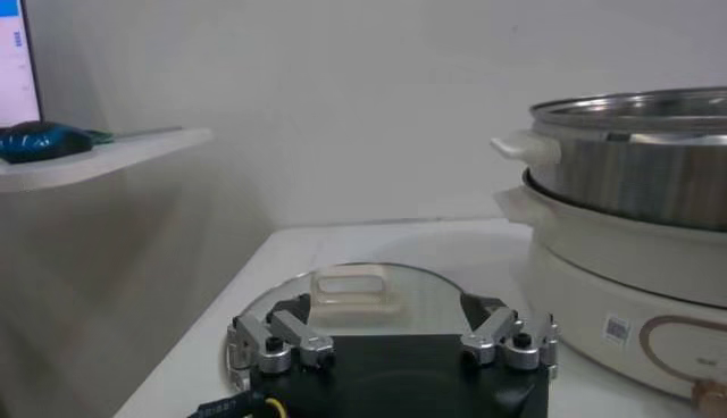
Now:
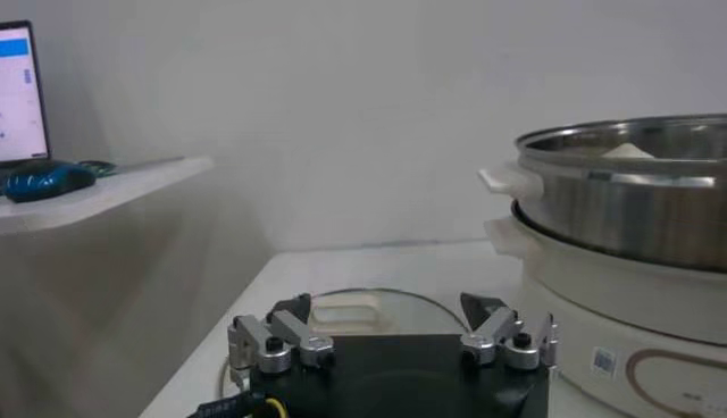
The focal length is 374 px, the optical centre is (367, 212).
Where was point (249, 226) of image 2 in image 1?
[249, 201]
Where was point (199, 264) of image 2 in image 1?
[198, 238]
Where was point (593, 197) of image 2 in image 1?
[612, 159]
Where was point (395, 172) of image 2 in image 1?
[399, 146]
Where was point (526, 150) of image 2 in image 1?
[542, 115]
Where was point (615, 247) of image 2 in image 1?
[632, 210]
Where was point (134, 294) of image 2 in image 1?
[132, 269]
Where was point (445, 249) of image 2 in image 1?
[448, 226]
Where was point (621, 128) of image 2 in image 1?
[637, 101]
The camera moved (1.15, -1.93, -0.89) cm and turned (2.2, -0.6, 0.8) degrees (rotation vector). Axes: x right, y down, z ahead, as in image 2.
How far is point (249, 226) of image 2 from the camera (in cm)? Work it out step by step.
Match in image 1: (249, 201)
Lens distortion: small
Without the rotation = (249, 201) rotated by (-2.2, 0.6, -0.8) degrees = (253, 217)
Disparity in y = 217 - 226 = -9 px, too small to triangulate
Depth by eye ≈ 75.0 cm
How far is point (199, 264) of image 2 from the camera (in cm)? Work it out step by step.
Match in image 1: (198, 238)
Lens distortion: small
Without the rotation = (198, 238) rotated by (-2.2, 0.6, -0.8) degrees = (203, 255)
Disparity in y = 255 - 264 = -9 px, too small to triangulate
Depth by eye ≈ 78.3 cm
